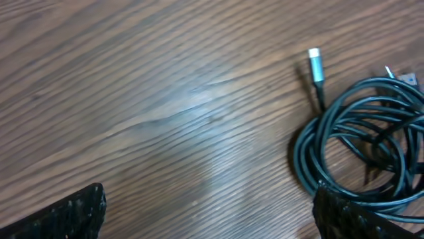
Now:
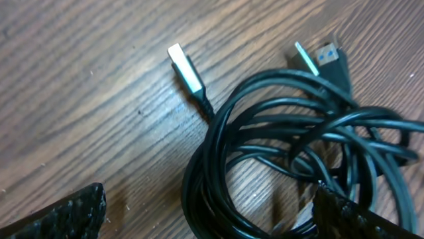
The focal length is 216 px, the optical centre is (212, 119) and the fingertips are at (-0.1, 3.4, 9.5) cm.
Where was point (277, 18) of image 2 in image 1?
[371, 47]
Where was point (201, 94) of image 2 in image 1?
[319, 84]
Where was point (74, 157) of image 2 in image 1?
[221, 104]
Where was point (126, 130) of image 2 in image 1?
[258, 96]
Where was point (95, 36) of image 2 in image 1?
[248, 28]
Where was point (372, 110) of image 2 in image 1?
out of view
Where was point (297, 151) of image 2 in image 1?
[382, 137]
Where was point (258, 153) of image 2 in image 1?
[347, 134]
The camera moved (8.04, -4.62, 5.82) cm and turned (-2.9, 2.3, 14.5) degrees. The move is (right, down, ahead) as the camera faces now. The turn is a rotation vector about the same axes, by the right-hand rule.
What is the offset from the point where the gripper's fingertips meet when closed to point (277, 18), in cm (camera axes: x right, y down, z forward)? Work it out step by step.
In image 1: (371, 47)
Lens distortion: small
With the camera's turn undone = (371, 47) rotated by (2.9, -2.3, -14.5) degrees = (337, 0)
Disparity in x = 337 - 277 = 60 px
Pixels from centre = 337 - 212 = 125 px
Depth = (focal length · move right - pixels from centre · move ahead) / disparity = (216 · 8.04 - 125 · 5.82) / 60 = (1736.64 - 727.5) / 60 = 1009.14 / 60 = 16.8 cm
Right of the camera = (x - centre x) · depth / focal length = (277 - 212) · 16.8 / 216 = 5.1 cm
Down from the camera = (y - centre y) · depth / focal length = (18 - 119) · 16.8 / 216 = -7.9 cm
Offset = (right, down, depth) - fingertips = (5.1, -7.9, 16.8) - (-0.1, 3.4, 9.5) = (5.2, -11.3, 7.3) cm
Between the fingers? no
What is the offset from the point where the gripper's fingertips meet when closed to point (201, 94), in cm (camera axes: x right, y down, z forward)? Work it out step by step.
In image 1: (319, 84)
Lens distortion: small
With the camera's turn undone = (319, 84) rotated by (2.9, -2.3, -14.5) degrees = (296, 49)
Disparity in x = 296 - 201 = 95 px
Pixels from centre = 296 - 212 = 84 px
Depth = (focal length · move right - pixels from centre · move ahead) / disparity = (216 · 8.04 - 84 · 5.82) / 95 = (1736.64 - 488.88) / 95 = 1247.76 / 95 = 13.1 cm
Right of the camera = (x - centre x) · depth / focal length = (201 - 212) · 13.1 / 216 = -0.7 cm
Down from the camera = (y - centre y) · depth / focal length = (94 - 119) · 13.1 / 216 = -1.5 cm
Offset = (right, down, depth) - fingertips = (-0.7, -1.5, 13.1) - (-0.1, 3.4, 9.5) = (-0.6, -4.9, 3.6) cm
Between the fingers? no
